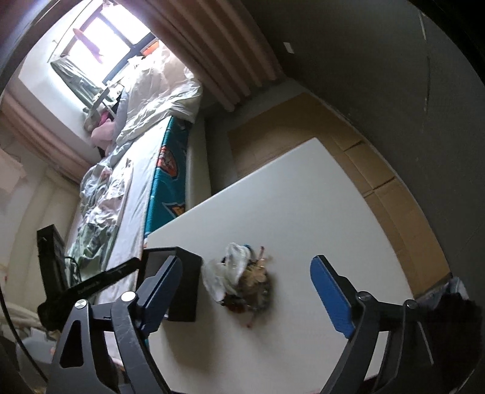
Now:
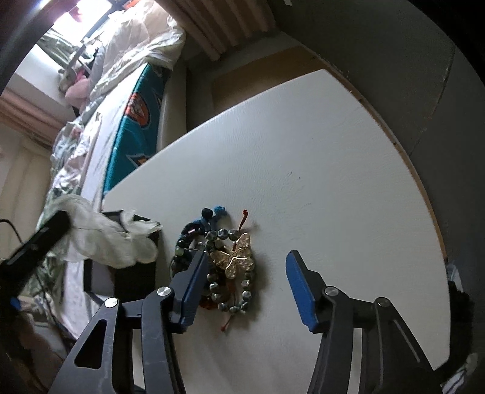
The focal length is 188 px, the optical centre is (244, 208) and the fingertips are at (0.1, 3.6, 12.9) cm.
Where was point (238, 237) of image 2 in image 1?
[257, 264]
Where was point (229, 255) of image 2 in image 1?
[253, 275]
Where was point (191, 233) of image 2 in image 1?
[227, 262]
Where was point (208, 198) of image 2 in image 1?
[237, 239]
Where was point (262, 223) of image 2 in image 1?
[274, 254]
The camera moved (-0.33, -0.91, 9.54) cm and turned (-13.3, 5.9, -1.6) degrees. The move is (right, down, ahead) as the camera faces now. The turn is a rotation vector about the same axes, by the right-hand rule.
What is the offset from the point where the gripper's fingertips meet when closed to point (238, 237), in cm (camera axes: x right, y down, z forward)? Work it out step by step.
Same point in image 1: (257, 264)
Lens distortion: too large to triangulate
Depth by eye ≈ 16.4 cm
Right of the camera = (x - centre x) * depth / focal length = (238 - 244) * 16.4 / 188 = -0.5 cm
Down from the camera = (y - centre y) * depth / focal length = (237 - 208) * 16.4 / 188 = 2.5 cm
Offset = (right, down, depth) - fingertips = (-0.5, 2.5, 16.4) - (0.1, 3.6, 12.9) = (-0.6, -1.1, 3.5) cm
If I closed now, would that point be between the fingertips? no
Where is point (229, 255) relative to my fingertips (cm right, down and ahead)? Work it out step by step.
Same point in image 1: (253, 275)
Lens distortion: too large to triangulate
Depth by eye ≈ 15.6 cm
Right of the camera = (x - centre x) * depth / focal length = (229 - 244) * 15.6 / 188 = -1.2 cm
Down from the camera = (y - centre y) * depth / focal length = (255 - 208) * 15.6 / 188 = 3.9 cm
Offset = (right, down, depth) - fingertips = (-1.2, 3.9, 15.6) - (0.1, 3.6, 12.9) = (-1.3, 0.3, 2.7) cm
If I closed now, would that point be between the fingertips? no
